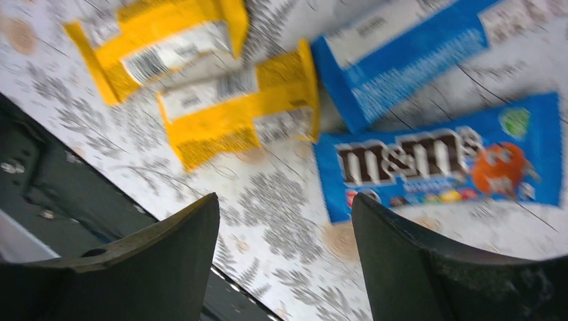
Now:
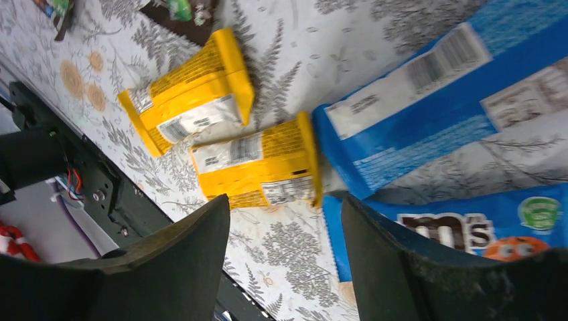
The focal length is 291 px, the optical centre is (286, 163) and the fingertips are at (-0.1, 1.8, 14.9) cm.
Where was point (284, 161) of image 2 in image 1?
[283, 92]
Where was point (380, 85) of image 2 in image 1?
[386, 8]
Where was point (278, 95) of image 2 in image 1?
[272, 30]
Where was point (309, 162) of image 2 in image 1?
[309, 91]
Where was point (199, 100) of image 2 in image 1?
[188, 24]
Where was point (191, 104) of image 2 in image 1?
[177, 29]
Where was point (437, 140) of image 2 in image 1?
[437, 57]
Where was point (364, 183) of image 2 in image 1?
[360, 113]
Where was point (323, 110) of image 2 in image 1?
[323, 39]
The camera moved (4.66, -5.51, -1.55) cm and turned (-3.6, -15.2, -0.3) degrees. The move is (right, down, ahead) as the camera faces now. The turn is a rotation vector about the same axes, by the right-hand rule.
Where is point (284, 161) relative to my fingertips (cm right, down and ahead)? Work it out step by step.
Match in image 1: (283, 92)
Lens distortion: small
Corrected for the turn = (283, 92) rotated by (3.6, 15.2, 0.3) degrees = (363, 70)
Disparity in y = 70 - 161 = -91 px
Pixels from centre = 70 - 163 = -93 px
Depth = (focal length * move down - pixels from centre * move ahead) / disparity = (291 * (-5.51) - (-93) * (-1.55)) / (-91) = (-1603.41 - 144.15) / (-91) = -1747.56 / (-91) = 19.2 cm
Right of the camera = (x - centre x) * depth / focal length = (284 - 286) * 19.2 / 291 = -0.1 cm
Down from the camera = (y - centre y) * depth / focal length = (161 - 163) * 19.2 / 291 = -0.1 cm
Offset = (right, down, depth) - fingertips = (-0.1, -0.1, 19.2) - (-0.1, 1.8, 14.9) = (0.0, -1.9, 4.3) cm
Is that point where the fingertips would close? no
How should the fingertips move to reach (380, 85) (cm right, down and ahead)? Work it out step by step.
Match in image 1: (386, 8)
Lens distortion: small
Corrected for the turn = (386, 8) rotated by (3.6, 15.2, 0.3) degrees = (491, -41)
Disparity in y = -41 - 85 = -126 px
Pixels from centre = -41 - 163 = -204 px
Depth = (focal length * move down - pixels from centre * move ahead) / disparity = (291 * (-5.51) - (-204) * (-1.55)) / (-126) = (-1603.41 - 316.2) / (-126) = -1919.61 / (-126) = 15.2 cm
Right of the camera = (x - centre x) * depth / focal length = (380 - 286) * 15.2 / 291 = 4.9 cm
Down from the camera = (y - centre y) * depth / focal length = (85 - 163) * 15.2 / 291 = -4.1 cm
Offset = (right, down, depth) - fingertips = (4.9, -4.1, 15.2) - (-0.1, 1.8, 14.9) = (5.0, -5.9, 0.3) cm
Is that point where the fingertips would close? no
